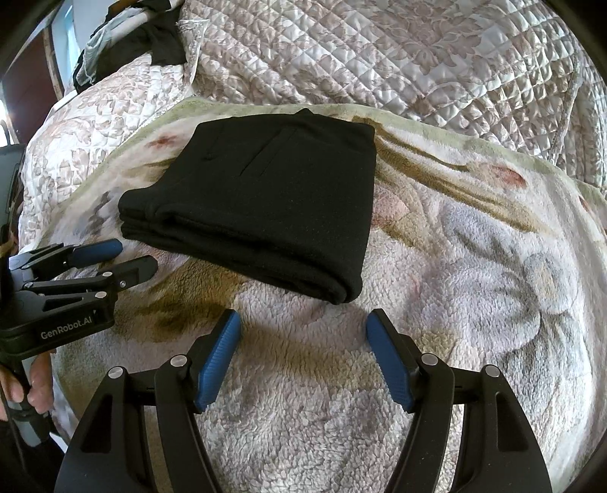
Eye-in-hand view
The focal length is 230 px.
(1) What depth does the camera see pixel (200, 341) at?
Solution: About 84mm
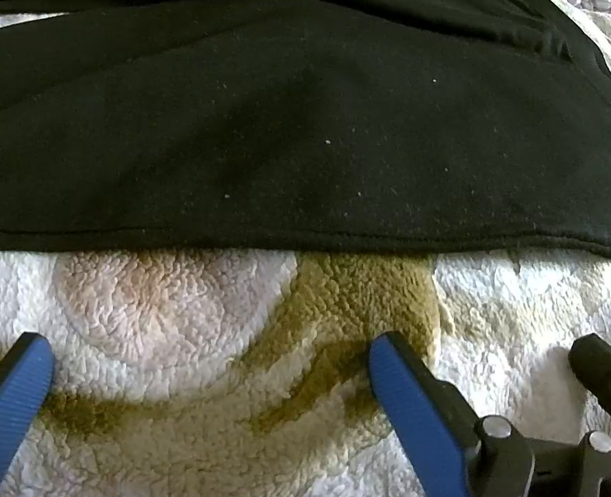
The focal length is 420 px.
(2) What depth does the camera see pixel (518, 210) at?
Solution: About 159mm
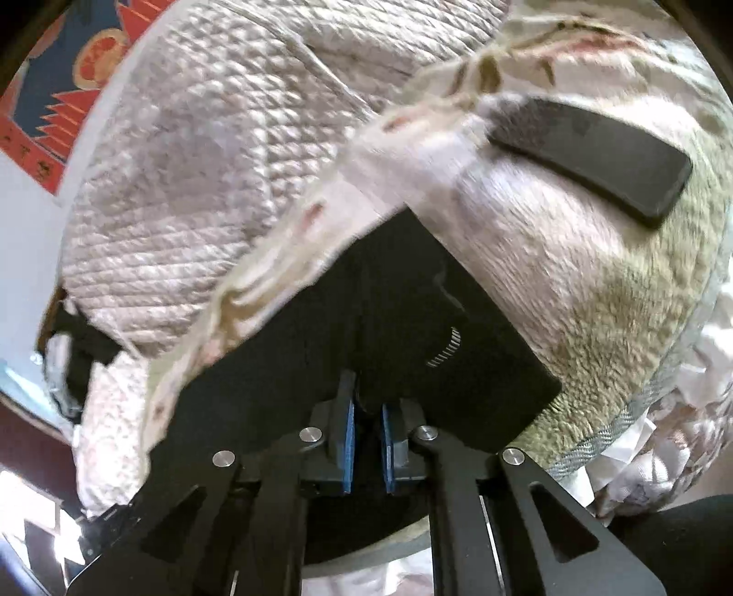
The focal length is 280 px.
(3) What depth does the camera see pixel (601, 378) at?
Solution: About 87mm
